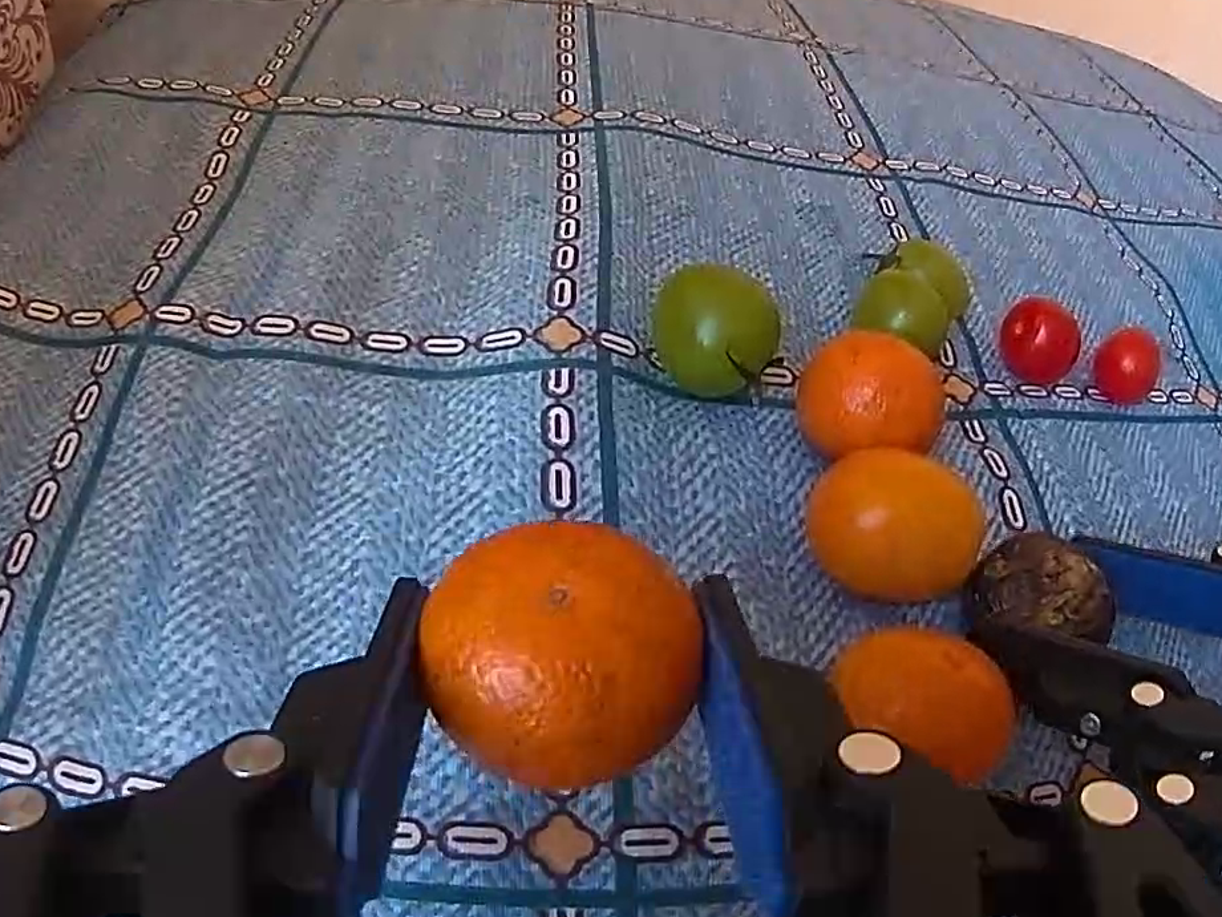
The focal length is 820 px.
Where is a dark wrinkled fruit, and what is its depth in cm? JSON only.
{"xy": [1038, 582], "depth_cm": 16.4}
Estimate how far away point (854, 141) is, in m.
0.33
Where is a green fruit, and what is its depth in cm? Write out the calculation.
Location: (713, 319)
Opposite edges: (715, 265), (715, 398)
Size in pixels = 398 - 265 = 133 px
True size ~ 3.4 cm
Distance = focal length * true size / size in pixels = 820 * 3.4 / 133 = 21.0 cm
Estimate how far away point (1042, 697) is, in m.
0.14
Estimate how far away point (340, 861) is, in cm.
6.5
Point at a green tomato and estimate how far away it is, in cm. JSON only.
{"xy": [927, 258], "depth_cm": 24.3}
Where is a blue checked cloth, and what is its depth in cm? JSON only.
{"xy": [292, 307], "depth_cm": 22.2}
